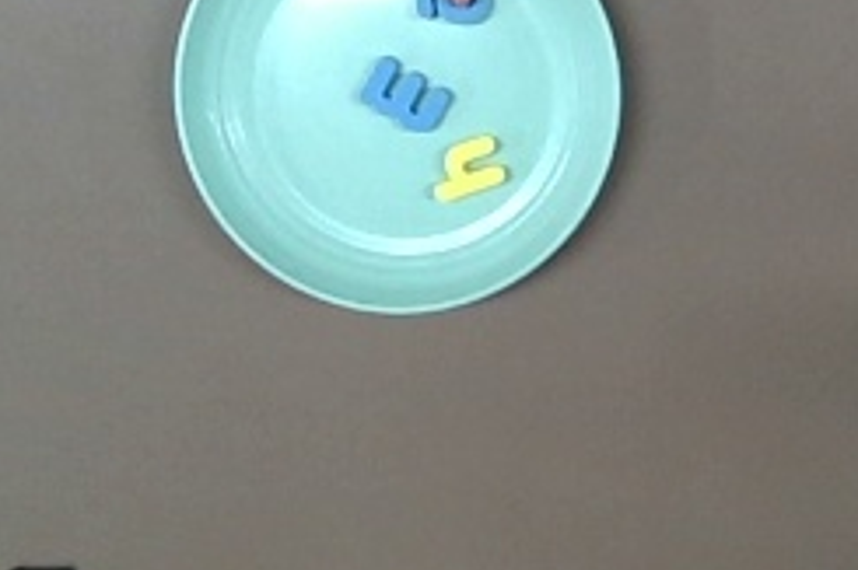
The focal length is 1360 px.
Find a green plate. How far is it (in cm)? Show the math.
Position in the image: (320, 173)
Edge pixels: (176, 90), (618, 90)
Apparent size = 618 - 176 = 442 px
Real size ≈ 19.9 cm
Distance = focal length * real size / apparent size = 1360 * 19.9 / 442 = 61.2 cm
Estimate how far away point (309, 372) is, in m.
0.649
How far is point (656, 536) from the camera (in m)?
0.655
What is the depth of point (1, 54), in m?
0.633
